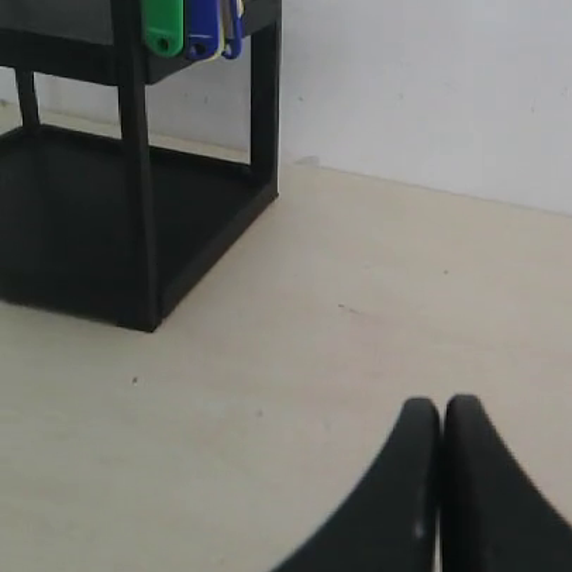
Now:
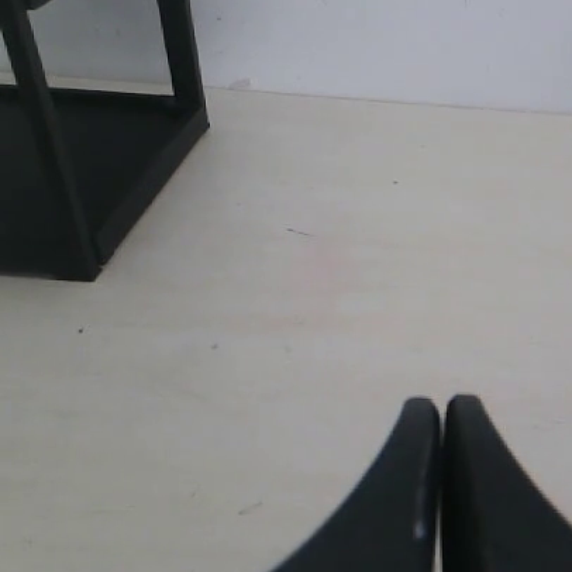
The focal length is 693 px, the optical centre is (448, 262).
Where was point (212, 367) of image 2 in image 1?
[252, 433]
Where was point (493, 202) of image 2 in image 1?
[539, 304]
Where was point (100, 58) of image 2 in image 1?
[188, 121]
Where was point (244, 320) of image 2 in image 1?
[288, 390]
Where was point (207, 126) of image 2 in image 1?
[276, 196]
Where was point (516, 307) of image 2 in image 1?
[552, 414]
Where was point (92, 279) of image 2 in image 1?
[152, 330]
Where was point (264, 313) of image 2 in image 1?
[308, 386]
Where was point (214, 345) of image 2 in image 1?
[258, 412]
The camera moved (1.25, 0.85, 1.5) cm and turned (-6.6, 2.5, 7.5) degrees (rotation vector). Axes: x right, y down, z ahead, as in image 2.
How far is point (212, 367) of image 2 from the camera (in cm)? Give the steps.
Same point in image 1: (252, 433)
Lens distortion: small
Corrected for the turn = (252, 433) rotated by (6.6, -2.5, -7.5) degrees = (243, 378)
Disparity in x = 243 − 212 = 31 px
Pixels from centre = 243 − 448 = -205 px
Depth = (focal length × move right − pixels from centre × move ahead) ÷ disparity = (693 × 1.25 − (-205) × 1.5) ÷ 31 = (866.25 − (-307.5)) ÷ 31 = 1173.75 ÷ 31 = 37.9 cm
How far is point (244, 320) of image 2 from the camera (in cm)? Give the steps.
Same point in image 1: (288, 390)
Lens distortion: small
Corrected for the turn = (288, 390) rotated by (6.6, -2.5, -7.5) degrees = (272, 331)
Disparity in x = 272 − 244 = 28 px
Pixels from centre = 272 − 448 = -176 px
Depth = (focal length × move right − pixels from centre × move ahead) ÷ disparity = (693 × 1.25 − (-176) × 1.5) ÷ 28 = (866.25 − (-264)) ÷ 28 = 1130.25 ÷ 28 = 40.4 cm
